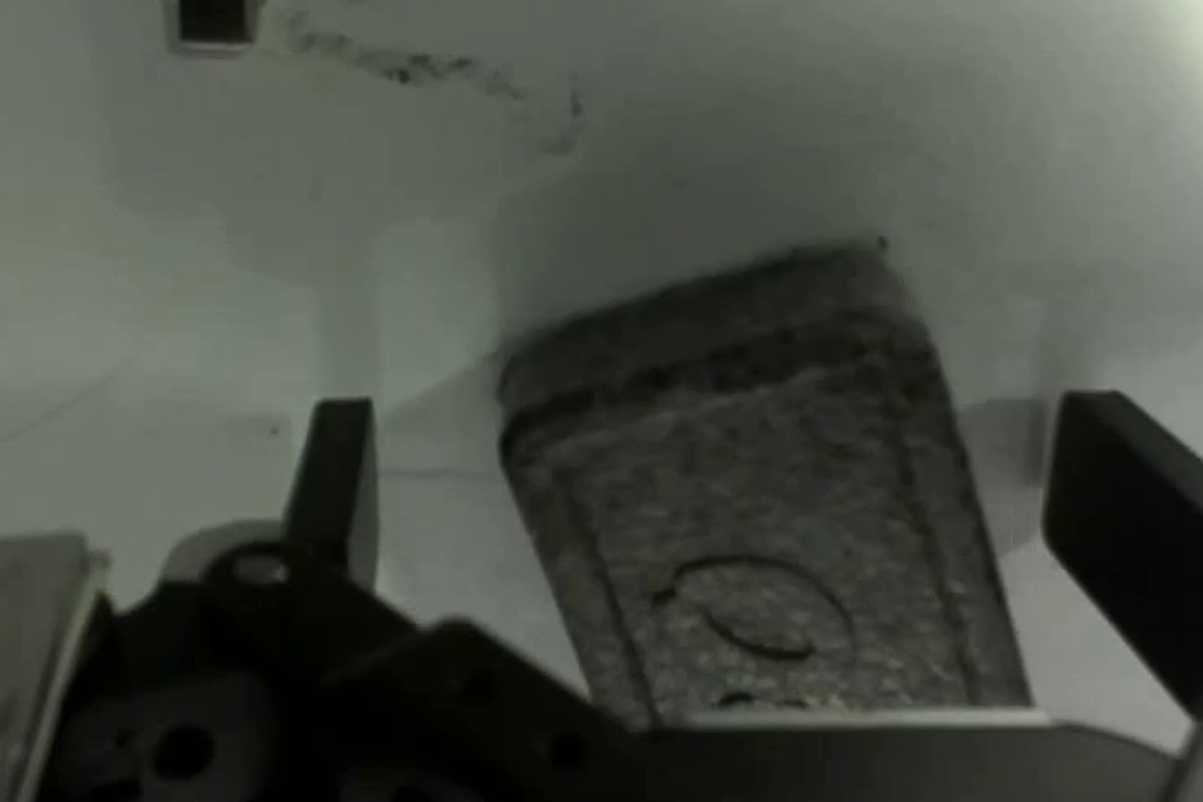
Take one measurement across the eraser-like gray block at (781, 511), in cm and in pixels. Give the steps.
Actual span ≈ 5.1 cm
Edge pixels: (546, 574), (969, 461)
Span in pixels = sqrt((969 - 546)^2 + (574 - 461)^2) = 438 px
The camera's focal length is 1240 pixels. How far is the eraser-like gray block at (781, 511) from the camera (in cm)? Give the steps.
Depth = focal length * actual span / span in pixels = 1240 * 5.1 / 438 = 14.4 cm
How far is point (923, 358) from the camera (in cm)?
13.9
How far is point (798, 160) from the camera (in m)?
0.16
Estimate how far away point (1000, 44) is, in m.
0.15
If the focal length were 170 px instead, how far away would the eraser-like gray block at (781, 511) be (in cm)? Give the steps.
Depth = focal length * actual span / span in pixels = 170 * 5.1 / 438 = 2.0 cm
